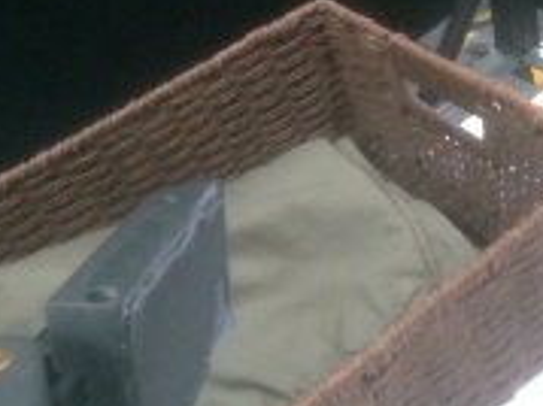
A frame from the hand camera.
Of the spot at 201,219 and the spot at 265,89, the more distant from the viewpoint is the spot at 265,89.
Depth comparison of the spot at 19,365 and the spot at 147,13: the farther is the spot at 147,13.
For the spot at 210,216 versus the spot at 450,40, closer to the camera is the spot at 210,216.
